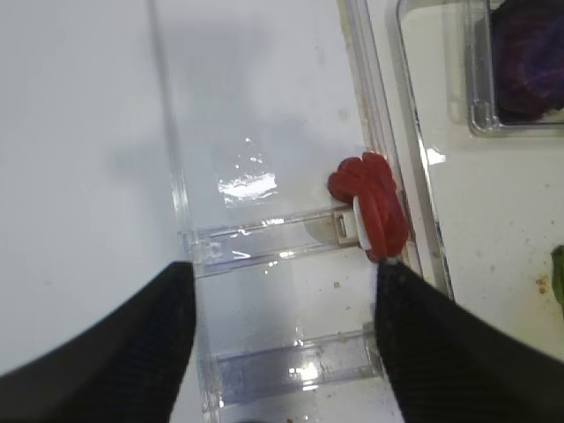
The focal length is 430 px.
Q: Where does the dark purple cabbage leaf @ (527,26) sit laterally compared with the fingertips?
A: Around 7.5 inches right.
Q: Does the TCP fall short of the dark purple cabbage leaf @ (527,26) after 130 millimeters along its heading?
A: Yes.
